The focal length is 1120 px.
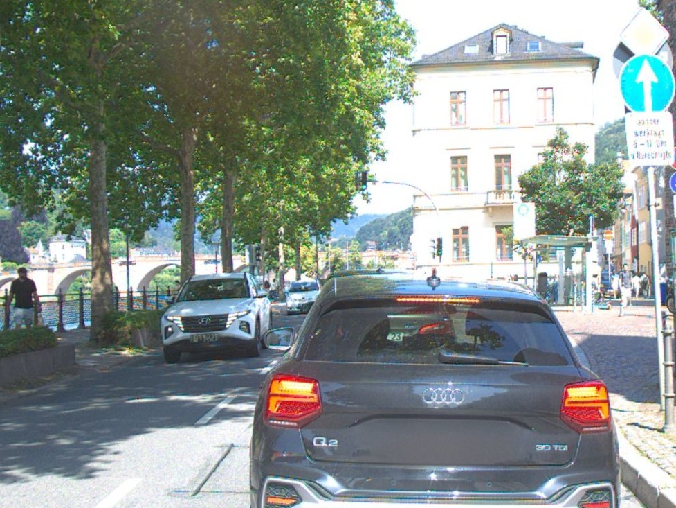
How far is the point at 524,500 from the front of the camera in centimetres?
496

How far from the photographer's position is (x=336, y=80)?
122ft

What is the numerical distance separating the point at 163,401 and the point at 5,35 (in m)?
11.6

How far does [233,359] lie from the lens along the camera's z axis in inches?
864

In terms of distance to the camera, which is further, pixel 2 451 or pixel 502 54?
pixel 502 54

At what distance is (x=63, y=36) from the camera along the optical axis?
69.0ft

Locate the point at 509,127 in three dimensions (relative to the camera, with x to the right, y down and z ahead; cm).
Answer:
(1055, -740, 6838)

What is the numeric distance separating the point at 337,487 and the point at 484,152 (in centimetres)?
6472

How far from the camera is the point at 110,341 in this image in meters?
27.2

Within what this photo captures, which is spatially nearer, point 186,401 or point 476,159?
point 186,401

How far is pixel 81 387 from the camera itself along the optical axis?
17657mm

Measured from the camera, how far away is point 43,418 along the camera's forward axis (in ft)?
44.2

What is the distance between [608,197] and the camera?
4475 centimetres

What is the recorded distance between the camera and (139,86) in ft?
110

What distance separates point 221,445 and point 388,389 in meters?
5.53

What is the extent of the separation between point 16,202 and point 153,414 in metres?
27.9

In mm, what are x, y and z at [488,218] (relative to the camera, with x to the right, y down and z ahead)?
(9293, -2083, 68459)

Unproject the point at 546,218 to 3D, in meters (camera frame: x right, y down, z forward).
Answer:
(8.07, -1.29, 42.88)

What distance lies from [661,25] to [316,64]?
2350 centimetres

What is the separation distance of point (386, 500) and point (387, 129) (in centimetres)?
4878

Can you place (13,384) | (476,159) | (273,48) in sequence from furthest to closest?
(476,159), (273,48), (13,384)

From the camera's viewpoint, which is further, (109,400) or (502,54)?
(502,54)

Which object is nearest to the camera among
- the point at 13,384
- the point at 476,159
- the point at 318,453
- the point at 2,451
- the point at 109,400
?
the point at 318,453
